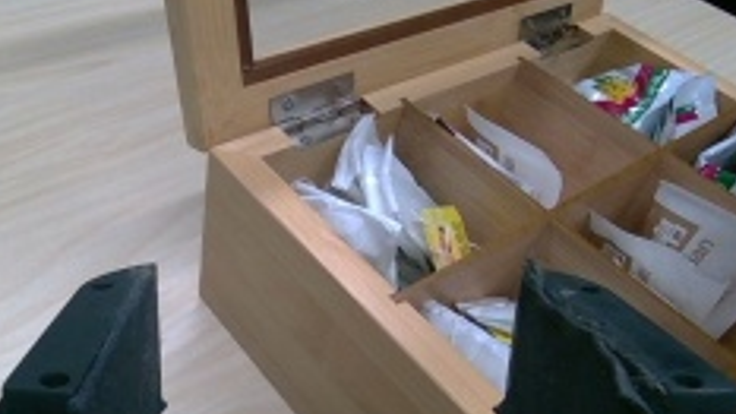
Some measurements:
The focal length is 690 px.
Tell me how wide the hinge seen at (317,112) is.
19mm
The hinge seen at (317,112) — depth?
243mm
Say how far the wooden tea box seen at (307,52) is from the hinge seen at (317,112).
21mm
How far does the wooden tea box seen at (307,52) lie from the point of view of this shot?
238mm
